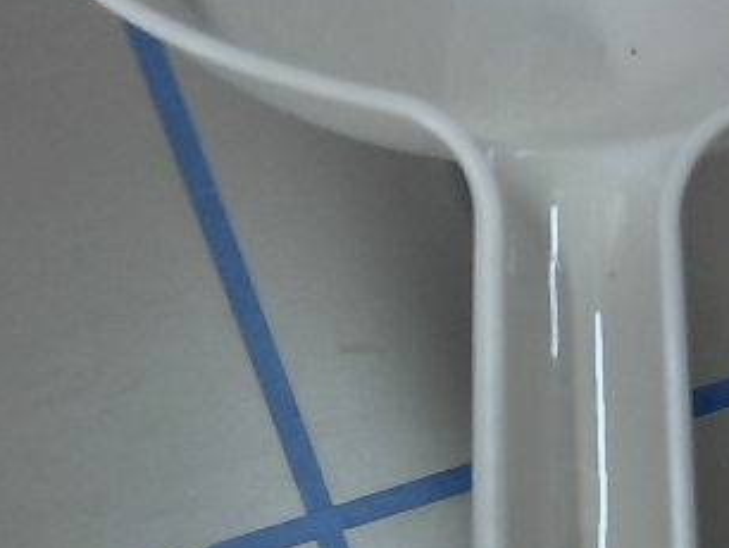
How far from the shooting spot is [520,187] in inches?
6.29

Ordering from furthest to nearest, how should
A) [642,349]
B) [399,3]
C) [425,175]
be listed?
[425,175]
[399,3]
[642,349]

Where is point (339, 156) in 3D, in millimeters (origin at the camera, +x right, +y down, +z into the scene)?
(-8, -38, 362)

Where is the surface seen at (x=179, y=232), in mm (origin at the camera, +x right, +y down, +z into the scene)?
(-59, -13, 370)

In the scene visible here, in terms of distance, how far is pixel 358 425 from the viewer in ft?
1.212

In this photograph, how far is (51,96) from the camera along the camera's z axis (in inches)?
14.56

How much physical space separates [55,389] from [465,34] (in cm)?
21.4

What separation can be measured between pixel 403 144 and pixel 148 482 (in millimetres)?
237

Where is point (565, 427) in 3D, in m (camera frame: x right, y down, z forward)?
(0.029, 0.022, 0.155)

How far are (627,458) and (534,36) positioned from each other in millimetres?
105

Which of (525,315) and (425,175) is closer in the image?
(525,315)

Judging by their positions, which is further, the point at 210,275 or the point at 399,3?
the point at 210,275

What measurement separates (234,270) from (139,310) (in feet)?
0.113

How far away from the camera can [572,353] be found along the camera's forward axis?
157mm

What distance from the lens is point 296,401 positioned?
14.61 inches

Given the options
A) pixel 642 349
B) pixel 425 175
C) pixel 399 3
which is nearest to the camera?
pixel 642 349

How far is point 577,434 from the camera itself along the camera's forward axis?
0.154 meters

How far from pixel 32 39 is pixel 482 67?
195 millimetres

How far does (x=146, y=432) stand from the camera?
0.377m

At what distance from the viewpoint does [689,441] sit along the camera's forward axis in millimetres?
142

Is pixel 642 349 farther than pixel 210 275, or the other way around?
pixel 210 275

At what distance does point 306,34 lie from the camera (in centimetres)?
22.2

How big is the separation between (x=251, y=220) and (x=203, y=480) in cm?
8.9
